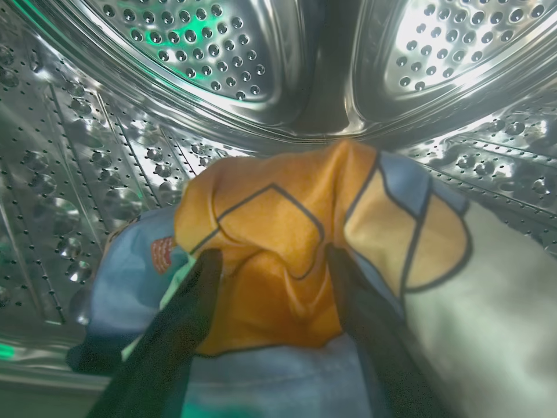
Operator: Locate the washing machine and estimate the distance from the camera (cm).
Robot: (x=190, y=51), 22.0 centimetres
